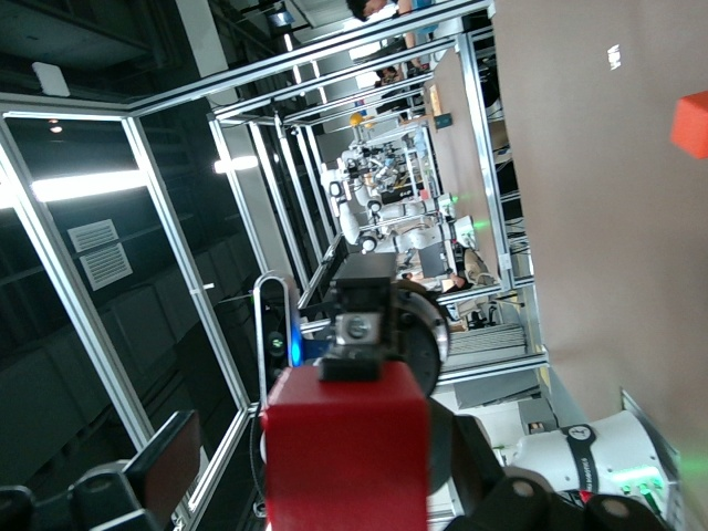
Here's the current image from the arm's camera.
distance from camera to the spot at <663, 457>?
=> 79.3 cm.
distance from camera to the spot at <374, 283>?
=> 15.7 cm.
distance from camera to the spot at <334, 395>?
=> 12.1 cm.
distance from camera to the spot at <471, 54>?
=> 200.2 cm.
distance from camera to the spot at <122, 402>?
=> 105.0 cm.
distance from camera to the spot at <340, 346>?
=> 14.1 cm.
